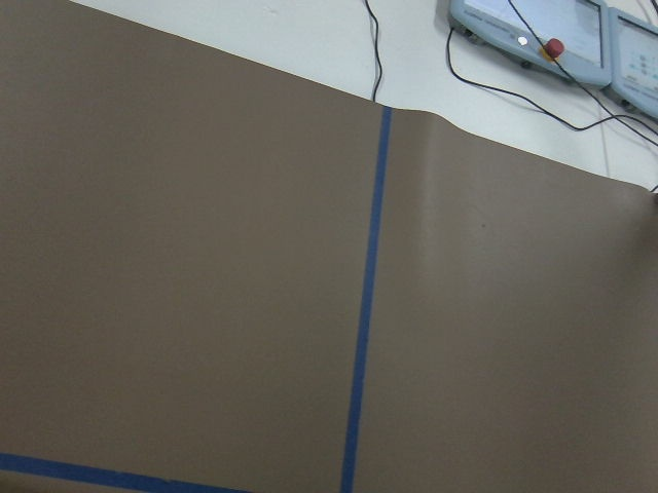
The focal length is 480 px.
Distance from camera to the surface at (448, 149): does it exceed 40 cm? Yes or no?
yes
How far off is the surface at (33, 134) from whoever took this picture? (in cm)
around 40.4 cm
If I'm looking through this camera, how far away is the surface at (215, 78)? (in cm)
around 47.6 cm
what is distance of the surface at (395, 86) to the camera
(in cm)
around 68.5 cm
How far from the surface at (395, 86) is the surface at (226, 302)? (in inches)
around 17.3 in
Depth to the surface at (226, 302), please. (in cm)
around 39.6 cm
